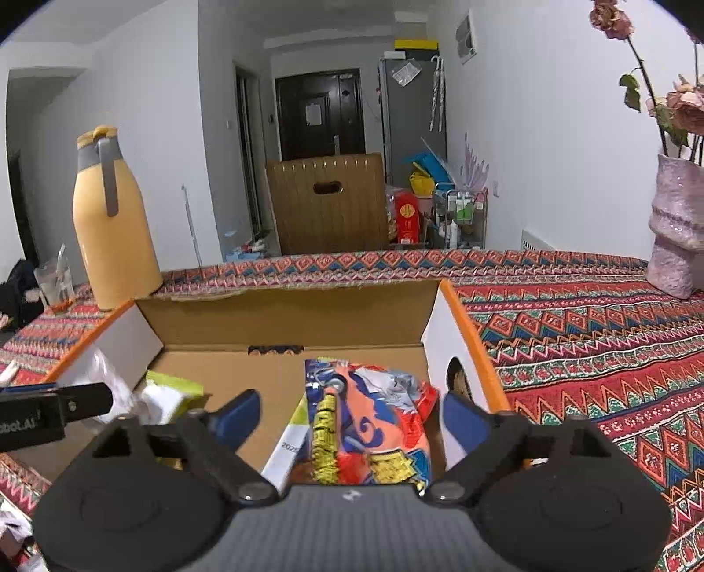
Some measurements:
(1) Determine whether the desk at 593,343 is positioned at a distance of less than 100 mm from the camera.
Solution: No.
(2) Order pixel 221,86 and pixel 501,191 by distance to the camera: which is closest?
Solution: Pixel 501,191.
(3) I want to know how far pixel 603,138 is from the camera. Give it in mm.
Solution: Around 627 mm.
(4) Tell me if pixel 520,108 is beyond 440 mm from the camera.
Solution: Yes.
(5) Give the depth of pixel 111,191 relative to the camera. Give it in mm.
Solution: Around 360 mm.
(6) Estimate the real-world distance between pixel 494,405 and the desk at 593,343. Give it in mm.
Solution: Around 233 mm.
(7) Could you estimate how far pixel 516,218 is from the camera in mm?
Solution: Around 1370 mm.
